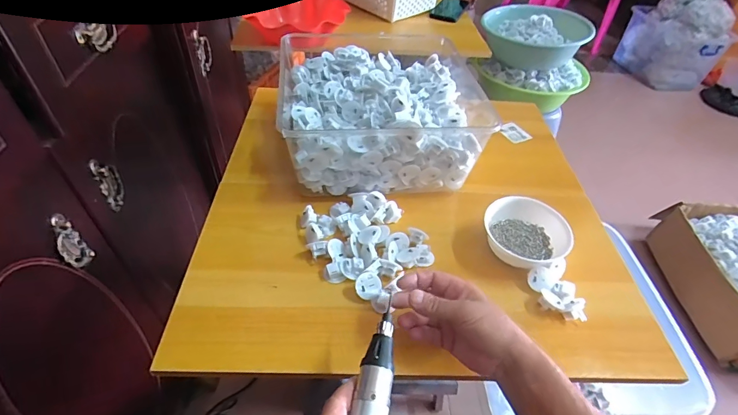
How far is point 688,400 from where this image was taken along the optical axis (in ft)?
2.338

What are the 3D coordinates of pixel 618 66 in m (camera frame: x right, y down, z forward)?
(1.151, -0.651, 1.828)

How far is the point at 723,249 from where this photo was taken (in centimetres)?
100.0

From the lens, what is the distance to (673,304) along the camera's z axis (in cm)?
105.8

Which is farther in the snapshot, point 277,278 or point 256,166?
point 256,166

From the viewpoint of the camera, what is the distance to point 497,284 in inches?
21.11

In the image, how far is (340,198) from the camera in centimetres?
59.7

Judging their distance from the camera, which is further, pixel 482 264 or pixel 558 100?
pixel 558 100

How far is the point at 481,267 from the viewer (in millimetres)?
552

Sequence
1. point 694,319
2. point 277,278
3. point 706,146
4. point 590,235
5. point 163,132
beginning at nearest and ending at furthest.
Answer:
1. point 277,278
2. point 590,235
3. point 163,132
4. point 694,319
5. point 706,146

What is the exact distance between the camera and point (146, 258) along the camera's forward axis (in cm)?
68.2

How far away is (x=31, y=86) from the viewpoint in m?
0.410

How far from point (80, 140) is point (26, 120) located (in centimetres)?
7.8

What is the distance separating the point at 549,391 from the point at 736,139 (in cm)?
180.1

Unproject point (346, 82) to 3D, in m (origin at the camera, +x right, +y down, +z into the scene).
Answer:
(-0.037, -0.204, 0.648)

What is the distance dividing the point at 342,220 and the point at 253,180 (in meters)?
0.176

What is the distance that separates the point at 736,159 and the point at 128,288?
2.078m

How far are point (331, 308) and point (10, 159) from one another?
363 mm

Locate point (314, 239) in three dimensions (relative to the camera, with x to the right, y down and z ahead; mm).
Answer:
(-73, 43, 536)

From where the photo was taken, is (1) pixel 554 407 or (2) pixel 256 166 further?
(2) pixel 256 166

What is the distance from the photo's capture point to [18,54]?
39.0 cm

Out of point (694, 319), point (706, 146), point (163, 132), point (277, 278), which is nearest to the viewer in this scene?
point (277, 278)

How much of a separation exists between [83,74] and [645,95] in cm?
200.6
